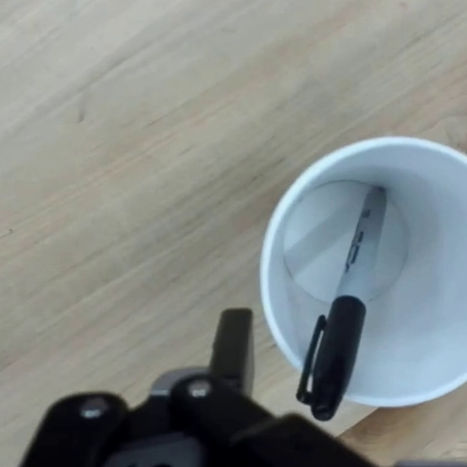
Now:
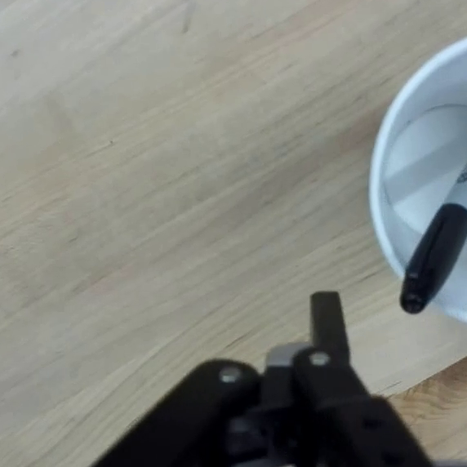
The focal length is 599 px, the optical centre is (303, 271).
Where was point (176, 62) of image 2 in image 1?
[74, 149]
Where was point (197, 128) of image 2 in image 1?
[99, 212]
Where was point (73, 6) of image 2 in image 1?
out of view
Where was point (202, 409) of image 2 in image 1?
on the gripper
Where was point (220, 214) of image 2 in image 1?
[127, 294]
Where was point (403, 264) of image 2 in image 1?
[300, 354]
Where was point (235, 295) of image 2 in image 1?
[147, 371]
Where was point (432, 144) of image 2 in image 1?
[327, 218]
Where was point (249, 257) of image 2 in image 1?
[159, 334]
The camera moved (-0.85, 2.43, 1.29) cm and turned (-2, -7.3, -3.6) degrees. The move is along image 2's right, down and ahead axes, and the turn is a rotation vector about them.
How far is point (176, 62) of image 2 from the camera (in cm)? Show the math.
Match in image 1: (74, 149)
Lens distortion: small
Without the rotation = (74, 149) rotated by (2, 7.3, 3.6) degrees = (165, 121)
Shift in y = 121 - 62 = 59 px
Pixels from centre = 121 - 271 = -150 px
Depth = (focal length * move down - pixels from centre * move ahead) / shift = (599 * 2.43 - (-150) * 1.29) / 59 = (1455.57 - (-193.5)) / 59 = 1649.07 / 59 = 28.0 cm
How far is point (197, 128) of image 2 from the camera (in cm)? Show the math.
Match in image 1: (99, 212)
Lens distortion: small
Without the rotation = (99, 212) rotated by (2, 7.3, 3.6) degrees = (185, 183)
Shift in y = 183 - 128 = 55 px
Pixels from centre = 183 - 271 = -88 px
Depth = (focal length * move down - pixels from centre * move ahead) / shift = (599 * 2.43 - (-88) * 1.29) / 55 = (1455.57 - (-113.52)) / 55 = 1569.09 / 55 = 28.5 cm
